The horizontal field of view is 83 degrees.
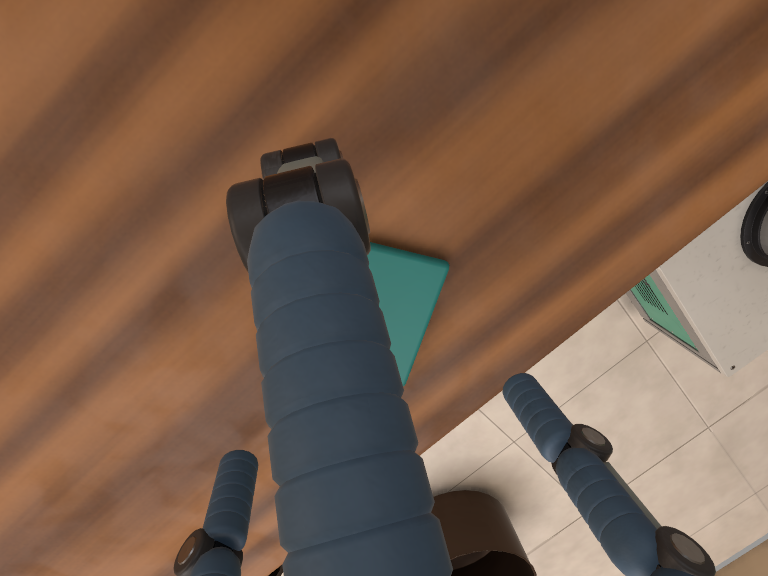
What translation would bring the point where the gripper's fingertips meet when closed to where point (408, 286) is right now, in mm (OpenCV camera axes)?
(20, -27, 24)

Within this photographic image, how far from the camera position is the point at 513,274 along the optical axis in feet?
0.69

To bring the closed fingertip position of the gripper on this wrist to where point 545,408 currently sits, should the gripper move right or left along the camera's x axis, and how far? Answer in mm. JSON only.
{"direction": "right", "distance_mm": 71}

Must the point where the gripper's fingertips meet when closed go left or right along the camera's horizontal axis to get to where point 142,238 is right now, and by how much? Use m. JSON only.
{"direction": "left", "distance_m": 0.089}

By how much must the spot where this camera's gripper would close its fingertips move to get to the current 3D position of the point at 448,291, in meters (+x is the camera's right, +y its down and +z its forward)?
(0.039, -0.025, 0.035)

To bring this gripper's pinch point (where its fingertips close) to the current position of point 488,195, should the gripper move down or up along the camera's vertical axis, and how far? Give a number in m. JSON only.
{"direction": "up", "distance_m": 0.067}

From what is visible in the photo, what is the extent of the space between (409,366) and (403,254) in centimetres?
5.9

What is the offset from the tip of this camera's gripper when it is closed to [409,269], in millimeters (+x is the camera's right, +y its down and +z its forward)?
(20, -35, 20)

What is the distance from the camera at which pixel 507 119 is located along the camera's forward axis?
180mm

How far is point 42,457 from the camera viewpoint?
0.21 meters

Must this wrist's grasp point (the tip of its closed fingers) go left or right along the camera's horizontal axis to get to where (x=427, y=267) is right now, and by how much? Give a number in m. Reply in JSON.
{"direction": "right", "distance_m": 0.028}

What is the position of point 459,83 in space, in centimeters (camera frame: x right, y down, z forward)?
(3.0, -8.0, 17.2)

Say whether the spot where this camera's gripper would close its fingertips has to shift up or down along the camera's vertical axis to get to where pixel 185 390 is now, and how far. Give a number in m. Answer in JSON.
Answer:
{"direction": "down", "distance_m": 0.022}

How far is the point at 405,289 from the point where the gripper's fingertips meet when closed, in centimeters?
4.0

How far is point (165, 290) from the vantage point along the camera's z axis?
0.19 m

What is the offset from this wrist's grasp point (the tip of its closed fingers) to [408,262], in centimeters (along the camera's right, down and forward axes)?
(1.9, -3.8, 1.9)

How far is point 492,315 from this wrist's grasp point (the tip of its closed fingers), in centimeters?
7.8

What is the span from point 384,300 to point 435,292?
24 millimetres

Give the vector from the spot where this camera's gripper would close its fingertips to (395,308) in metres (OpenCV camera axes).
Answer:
(0.014, -0.017, 0.027)

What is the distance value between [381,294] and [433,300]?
0.03 m
